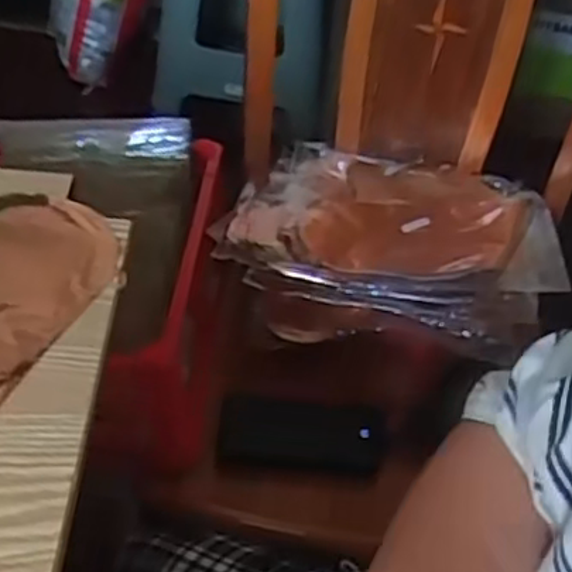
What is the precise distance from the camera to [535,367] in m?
0.405

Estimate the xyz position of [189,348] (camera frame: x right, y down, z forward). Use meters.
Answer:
(-0.098, 0.065, 0.883)

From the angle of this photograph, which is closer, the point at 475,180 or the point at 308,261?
the point at 308,261

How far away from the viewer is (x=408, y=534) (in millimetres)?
365

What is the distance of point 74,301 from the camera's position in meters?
0.484

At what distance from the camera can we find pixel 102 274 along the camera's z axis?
50.4cm

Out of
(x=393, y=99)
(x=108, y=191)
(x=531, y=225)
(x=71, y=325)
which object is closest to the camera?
(x=71, y=325)

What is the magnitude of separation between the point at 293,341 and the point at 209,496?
0.612 ft

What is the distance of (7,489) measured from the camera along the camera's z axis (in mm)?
394

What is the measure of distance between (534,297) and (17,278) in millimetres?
535

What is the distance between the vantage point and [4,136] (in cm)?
100.0

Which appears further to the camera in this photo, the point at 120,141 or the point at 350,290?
the point at 120,141

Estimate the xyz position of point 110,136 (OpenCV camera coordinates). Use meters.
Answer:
(-0.197, -0.168, 0.992)

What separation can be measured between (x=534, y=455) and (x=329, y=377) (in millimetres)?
526

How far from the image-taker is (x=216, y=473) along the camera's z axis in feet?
2.627

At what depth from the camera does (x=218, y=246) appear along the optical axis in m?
0.890

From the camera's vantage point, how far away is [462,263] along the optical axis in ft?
2.912

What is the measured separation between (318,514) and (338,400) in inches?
5.09

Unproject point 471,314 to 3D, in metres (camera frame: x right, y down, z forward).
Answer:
(0.187, 0.029, 0.851)

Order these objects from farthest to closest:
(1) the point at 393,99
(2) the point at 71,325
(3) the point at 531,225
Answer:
1. (1) the point at 393,99
2. (3) the point at 531,225
3. (2) the point at 71,325

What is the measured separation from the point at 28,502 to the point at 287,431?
459mm

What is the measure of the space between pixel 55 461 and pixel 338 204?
0.615 metres

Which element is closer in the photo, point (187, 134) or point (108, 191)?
point (108, 191)
